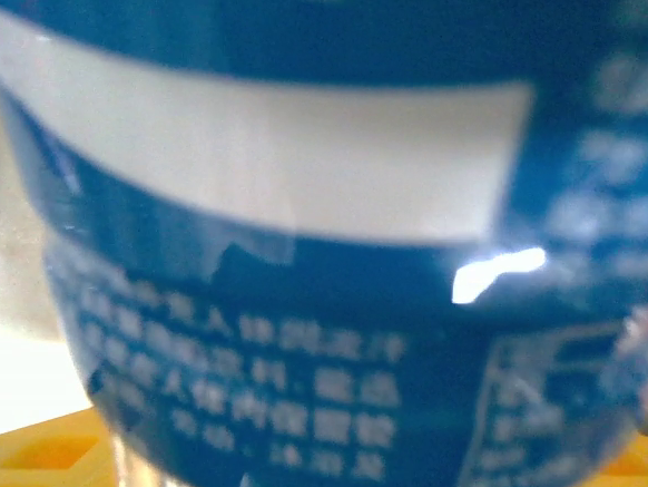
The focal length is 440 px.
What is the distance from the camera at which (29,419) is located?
0.379ft

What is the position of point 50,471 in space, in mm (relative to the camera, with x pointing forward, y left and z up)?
(59, 38, -31)

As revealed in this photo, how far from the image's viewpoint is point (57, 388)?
4.32 inches

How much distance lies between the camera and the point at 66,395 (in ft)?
0.365

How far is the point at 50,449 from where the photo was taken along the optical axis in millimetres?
69

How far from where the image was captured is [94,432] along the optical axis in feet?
0.229

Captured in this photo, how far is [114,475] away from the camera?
0.063 m

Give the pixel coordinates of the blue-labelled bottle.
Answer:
(312,372)

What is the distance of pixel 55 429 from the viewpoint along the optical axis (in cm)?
7.2

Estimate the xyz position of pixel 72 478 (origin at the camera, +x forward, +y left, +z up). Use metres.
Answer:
(0.058, 0.034, -0.032)

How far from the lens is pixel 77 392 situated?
0.111 m
